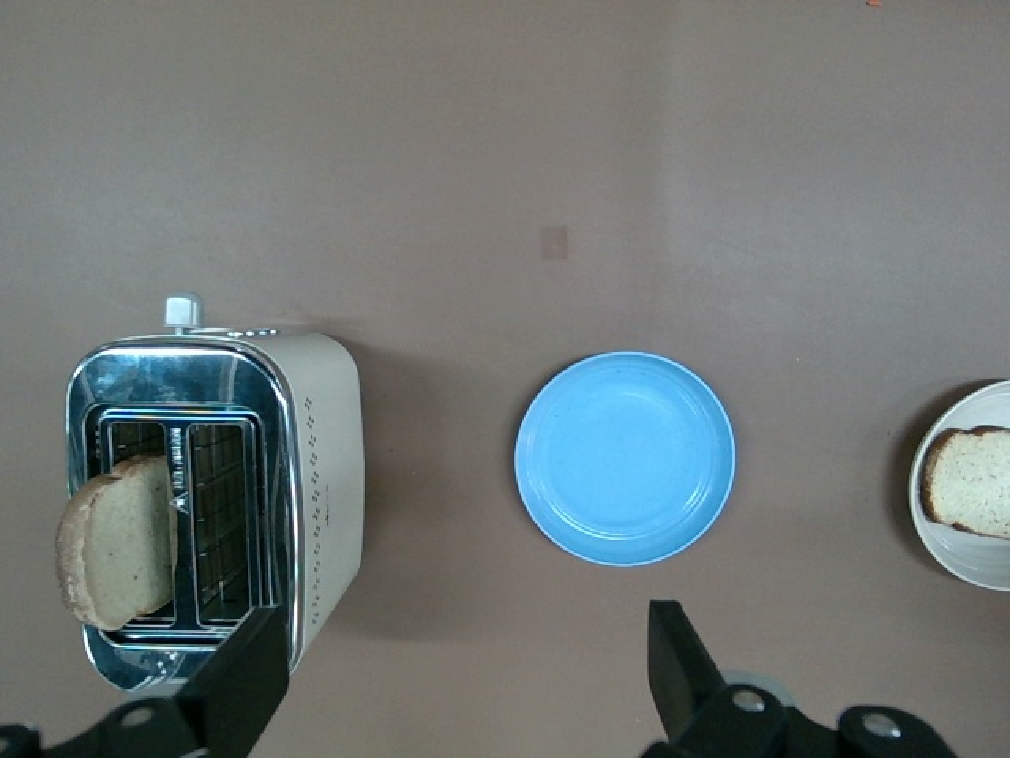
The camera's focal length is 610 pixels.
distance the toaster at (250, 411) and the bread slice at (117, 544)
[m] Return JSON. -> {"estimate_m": 0.115}
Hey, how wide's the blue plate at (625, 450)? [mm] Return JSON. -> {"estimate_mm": 197}
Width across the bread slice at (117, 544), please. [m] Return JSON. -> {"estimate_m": 0.073}
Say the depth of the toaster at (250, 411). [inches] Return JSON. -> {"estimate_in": 15.3}
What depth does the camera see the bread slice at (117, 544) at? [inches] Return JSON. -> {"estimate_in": 14.9}
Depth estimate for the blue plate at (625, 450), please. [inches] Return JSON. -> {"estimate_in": 22.2}
